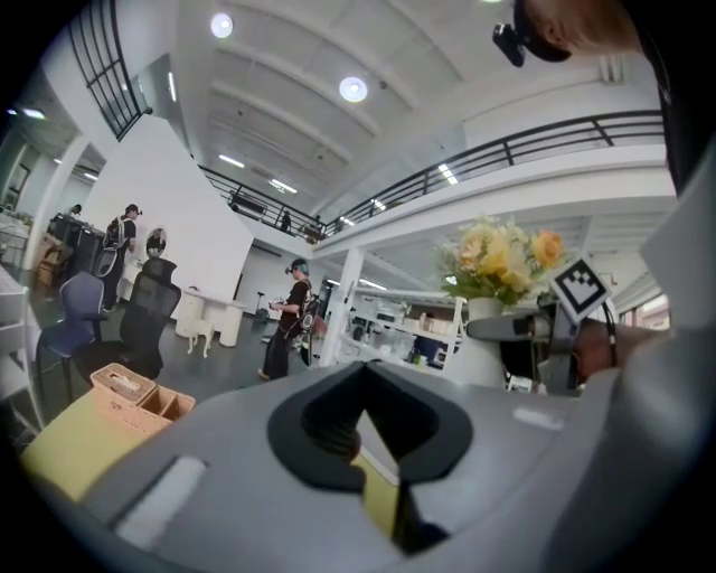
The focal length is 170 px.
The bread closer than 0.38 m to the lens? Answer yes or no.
I'd need a view that shows the bread, and this one doesn't.

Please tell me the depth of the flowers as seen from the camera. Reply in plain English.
The flowers sits about 0.18 m away.

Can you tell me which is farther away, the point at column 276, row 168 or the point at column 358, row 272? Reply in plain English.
The point at column 276, row 168 is further.

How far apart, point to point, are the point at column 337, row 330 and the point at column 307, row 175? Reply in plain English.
Somewhere around 6.75 m.

